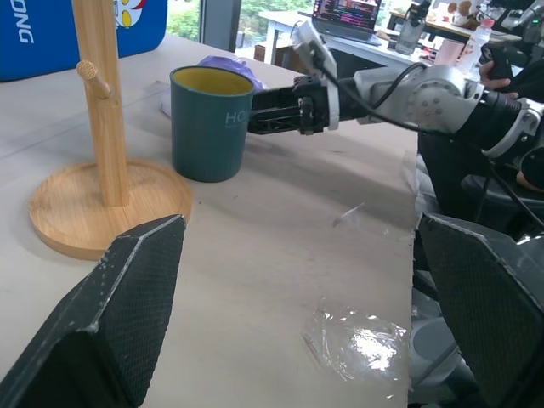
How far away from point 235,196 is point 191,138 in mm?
67

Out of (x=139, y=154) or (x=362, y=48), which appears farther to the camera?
(x=362, y=48)

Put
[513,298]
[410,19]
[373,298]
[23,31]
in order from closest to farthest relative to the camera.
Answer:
[513,298], [373,298], [23,31], [410,19]

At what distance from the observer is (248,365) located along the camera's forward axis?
0.193 m

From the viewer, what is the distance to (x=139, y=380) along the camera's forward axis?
0.224ft

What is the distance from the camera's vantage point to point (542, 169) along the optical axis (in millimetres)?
311

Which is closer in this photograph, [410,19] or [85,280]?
[85,280]

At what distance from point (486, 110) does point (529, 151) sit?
57 millimetres

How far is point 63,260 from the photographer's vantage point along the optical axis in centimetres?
22.6

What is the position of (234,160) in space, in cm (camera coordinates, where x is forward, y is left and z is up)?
(32.8, 3.7, 4.5)

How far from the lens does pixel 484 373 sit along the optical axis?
0.071 metres

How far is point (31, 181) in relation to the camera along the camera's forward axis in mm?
282

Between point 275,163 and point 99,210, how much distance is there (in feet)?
0.626

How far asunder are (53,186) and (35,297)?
0.102m

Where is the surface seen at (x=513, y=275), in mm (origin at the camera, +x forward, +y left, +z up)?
(63, -46, -13)

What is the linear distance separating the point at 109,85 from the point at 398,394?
25.9 centimetres

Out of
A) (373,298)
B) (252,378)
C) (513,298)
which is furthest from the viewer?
(373,298)

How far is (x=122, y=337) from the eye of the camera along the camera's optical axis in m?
0.063

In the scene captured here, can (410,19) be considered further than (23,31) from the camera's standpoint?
Yes

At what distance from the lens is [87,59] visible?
195 mm

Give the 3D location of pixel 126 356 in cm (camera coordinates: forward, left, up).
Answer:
(6.3, 2.8, -2.9)

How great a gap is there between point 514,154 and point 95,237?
381mm

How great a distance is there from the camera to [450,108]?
32.1 centimetres
